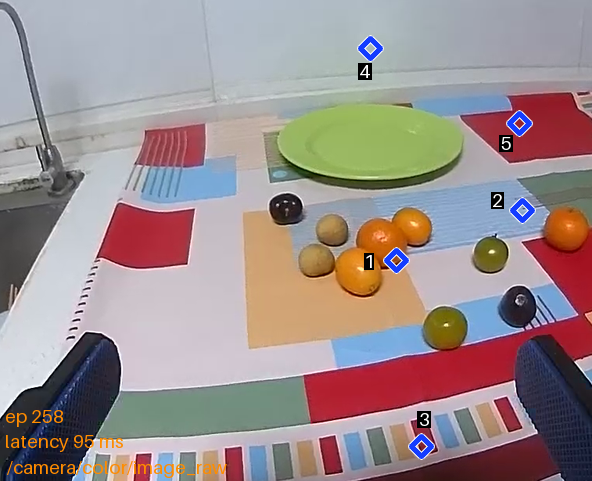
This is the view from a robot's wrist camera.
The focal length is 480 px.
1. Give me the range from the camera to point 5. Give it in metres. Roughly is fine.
0.61
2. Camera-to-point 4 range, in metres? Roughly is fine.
0.62
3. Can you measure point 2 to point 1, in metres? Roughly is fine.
0.16
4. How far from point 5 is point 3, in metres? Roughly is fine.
0.52
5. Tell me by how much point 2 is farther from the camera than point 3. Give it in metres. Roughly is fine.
0.19
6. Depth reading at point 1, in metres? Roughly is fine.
0.37
